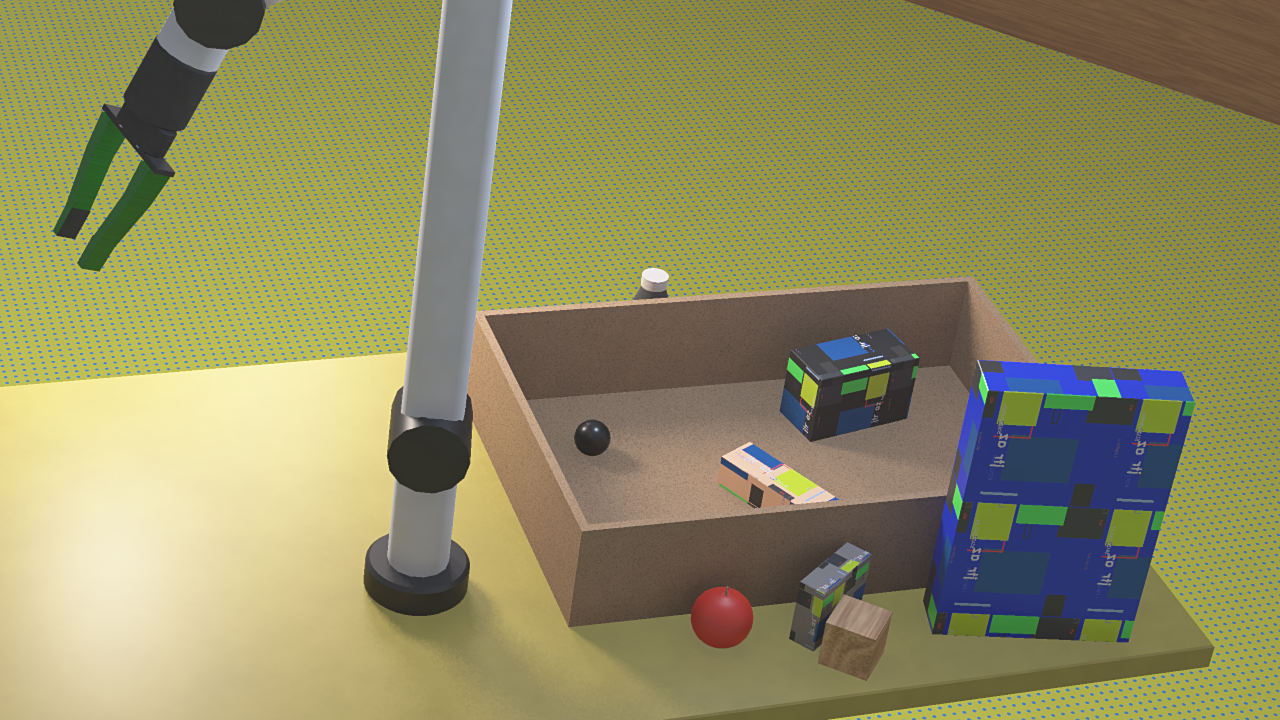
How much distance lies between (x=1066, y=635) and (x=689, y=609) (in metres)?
0.39

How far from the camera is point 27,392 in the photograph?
3.00 meters

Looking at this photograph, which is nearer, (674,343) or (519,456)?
(519,456)

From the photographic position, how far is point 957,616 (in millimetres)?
2830

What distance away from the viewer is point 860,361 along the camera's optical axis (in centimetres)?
309.6

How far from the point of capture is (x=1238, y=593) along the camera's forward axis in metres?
4.54

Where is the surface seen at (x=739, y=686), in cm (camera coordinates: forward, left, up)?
(273.3, -9.8, -32.1)

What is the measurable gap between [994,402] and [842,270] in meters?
2.58

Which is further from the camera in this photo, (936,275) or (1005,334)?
(936,275)

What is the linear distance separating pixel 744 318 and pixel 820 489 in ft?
0.87

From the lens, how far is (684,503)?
117.09 inches

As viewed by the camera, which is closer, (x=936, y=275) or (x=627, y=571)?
(x=627, y=571)

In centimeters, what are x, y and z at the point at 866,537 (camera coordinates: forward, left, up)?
(283.8, -23.1, -18.1)

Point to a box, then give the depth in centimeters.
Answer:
[1056, 500], 275.8 centimeters

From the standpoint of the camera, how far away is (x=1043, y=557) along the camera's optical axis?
2797mm

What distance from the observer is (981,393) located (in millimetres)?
2700

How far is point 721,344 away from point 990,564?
1.605 feet

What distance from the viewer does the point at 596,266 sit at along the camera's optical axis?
16.921 feet

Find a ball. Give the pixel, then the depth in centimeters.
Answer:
(592, 437), 300.1 centimeters
